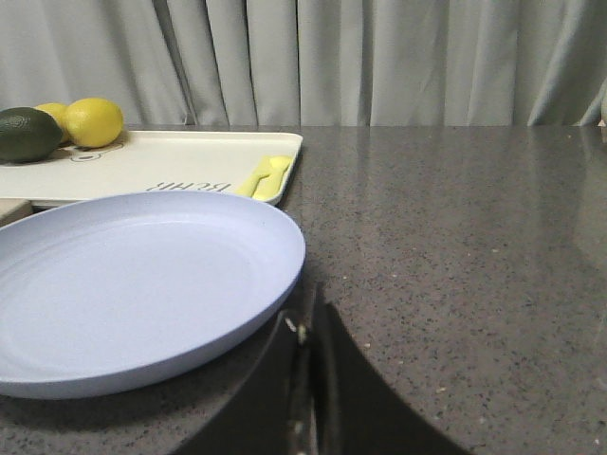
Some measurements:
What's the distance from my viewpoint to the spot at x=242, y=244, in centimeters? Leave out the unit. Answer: 35.5
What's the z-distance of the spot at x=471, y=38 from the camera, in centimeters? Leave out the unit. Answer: 66.5
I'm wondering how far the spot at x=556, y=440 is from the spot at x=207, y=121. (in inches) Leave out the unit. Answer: 26.7
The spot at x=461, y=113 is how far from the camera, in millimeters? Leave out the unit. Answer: 715
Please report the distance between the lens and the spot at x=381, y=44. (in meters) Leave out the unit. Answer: 0.679
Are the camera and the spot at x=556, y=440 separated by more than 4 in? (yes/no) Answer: Yes.
